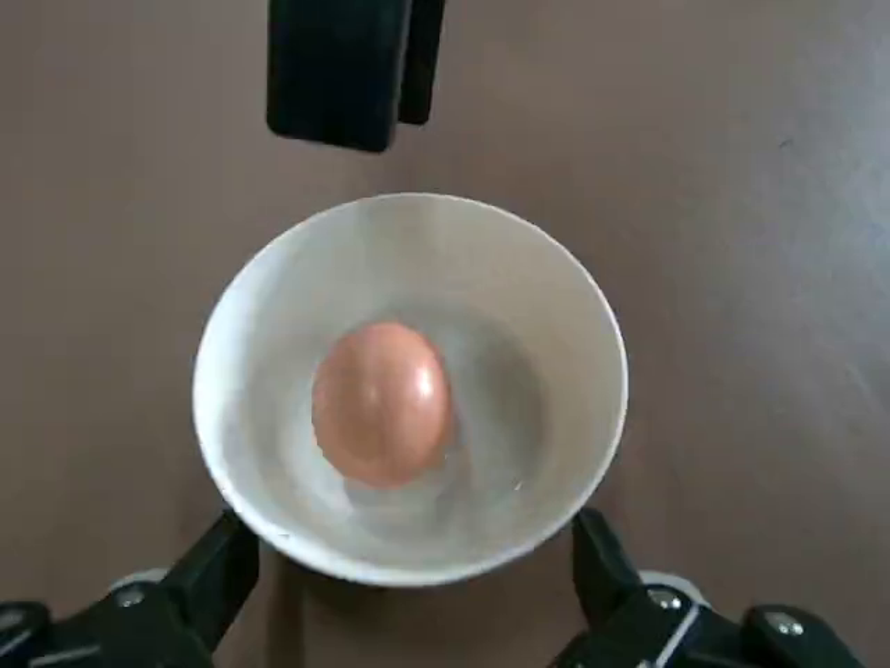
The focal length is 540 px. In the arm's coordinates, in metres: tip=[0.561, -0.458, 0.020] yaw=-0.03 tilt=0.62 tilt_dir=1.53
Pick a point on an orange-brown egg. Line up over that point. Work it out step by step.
Orange-brown egg: pixel (381, 405)
Going straight down, the gripper lands at: (421, 524)
Error right in the picture: about -0.010 m
Error up in the picture: about 0.027 m
Picture right, in the arm's axes = (cos(yaw), sin(yaw)) = (cos(-0.03), sin(-0.03)) = (1.000, -0.030)
Picture up, in the arm's axes = (-sin(yaw), cos(yaw)) = (0.030, 1.000)
Move = error right * picture right + error up * picture up = -0.010 * (1.000, -0.030) + 0.027 * (0.030, 1.000) = (-0.009, 0.027) m
Target = tip + move = (0.561, -0.458) + (-0.009, 0.027) = (0.552, -0.431) m
Distance to move = sqrt((-0.009)^2 + 0.027^2) = 0.028 m
Already lined up (within 0.02 m)? 0.028 >= 0.02, so no
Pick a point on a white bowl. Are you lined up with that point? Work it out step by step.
White bowl: pixel (558, 299)
Going straight down, the gripper lands at: (421, 524)
Error right in the picture: about 0.043 m
Error up in the picture: about 0.063 m
Picture right, in the arm's axes = (cos(yaw), sin(yaw)) = (cos(-0.03), sin(-0.03)) = (1.000, -0.030)
Picture up, in the arm's axes = (-sin(yaw), cos(yaw)) = (0.030, 1.000)
Move = error right * picture right + error up * picture up = 0.043 * (1.000, -0.030) + 0.063 * (0.030, 1.000) = (0.045, 0.062) m
Target = tip + move = (0.561, -0.458) + (0.045, 0.062) = (0.606, -0.396) m
Distance to move = sqrt(0.045^2 + 0.062^2) = 0.077 m
Lined up (within 0.02 m)? 0.077 >= 0.02, so no
